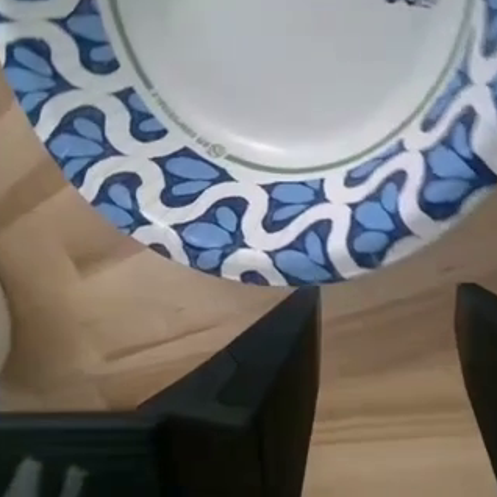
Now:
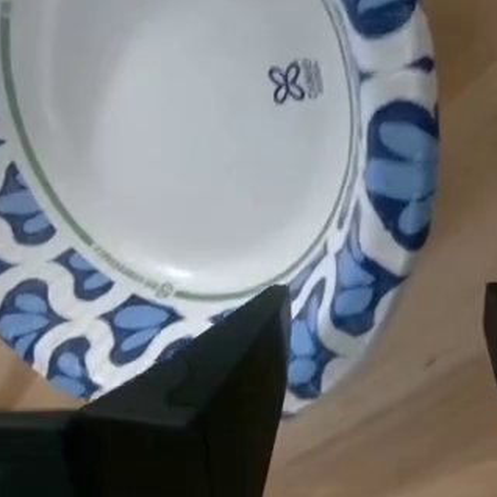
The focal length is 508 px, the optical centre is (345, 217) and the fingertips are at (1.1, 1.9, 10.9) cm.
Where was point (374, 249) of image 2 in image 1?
[487, 150]
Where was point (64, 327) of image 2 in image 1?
[118, 160]
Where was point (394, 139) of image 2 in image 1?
out of view
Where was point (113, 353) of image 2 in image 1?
[163, 195]
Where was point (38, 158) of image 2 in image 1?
out of view
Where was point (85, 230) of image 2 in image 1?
[146, 73]
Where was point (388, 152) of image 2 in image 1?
out of view
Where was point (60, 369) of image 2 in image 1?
[110, 198]
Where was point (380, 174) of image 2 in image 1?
out of view
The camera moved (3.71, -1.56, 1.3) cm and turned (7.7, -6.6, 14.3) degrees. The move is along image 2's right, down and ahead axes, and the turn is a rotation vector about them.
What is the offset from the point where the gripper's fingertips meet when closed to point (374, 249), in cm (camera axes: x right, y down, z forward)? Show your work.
Match in image 1: (487, 150)
Lens distortion: small
With the camera's turn undone = (487, 150) rotated by (-7.7, 6.6, -14.3) degrees = (536, 176)
Shift in x = 536 - 374 = 162 px
Pixels from centre = 536 - 345 = 191 px
Depth = (focal length * move right - pixels from centre * move ahead) / shift = (508 * 3.71 - 191 * 1.3) / 162 = (1884.68 - 248.3) / 162 = 1636.38 / 162 = 10.1 cm
Right of the camera = (x - centre x) * depth / focal length = (374 - 345) * 10.1 / 508 = 0.6 cm
Down from the camera = (y - centre y) * depth / focal length = (249 - 217) * 10.1 / 508 = 0.6 cm
From the fingertips = (right, down, depth) - fingertips = (0.6, 0.6, 10.1) - (1.1, 1.9, 10.9) = (-0.5, -1.3, -0.8) cm
Would the fingertips close on that exact spot? maybe
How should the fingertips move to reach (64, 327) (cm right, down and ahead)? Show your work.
Match in image 1: (118, 160)
Lens distortion: small
With the camera's turn undone = (118, 160) rotated by (-7.7, 6.6, -14.3) degrees = (186, 277)
Shift in x = 186 - 64 = 122 px
Pixels from centre = 186 - 345 = -159 px
Depth = (focal length * move right - pixels from centre * move ahead) / shift = (508 * 3.71 - (-159) * 1.3) / 122 = (1884.68 - (-206.7)) / 122 = 2091.38 / 122 = 17.1 cm
Right of the camera = (x - centre x) * depth / focal length = (64 - 345) * 17.1 / 508 = -9.5 cm
Down from the camera = (y - centre y) * depth / focal length = (327 - 217) * 17.1 / 508 = 3.7 cm
From the fingertips = (right, down, depth) - fingertips = (-9.5, 3.7, 17.1) - (1.1, 1.9, 10.9) = (-10.6, 1.8, 6.2) cm
Would the fingertips close on that exact spot? no
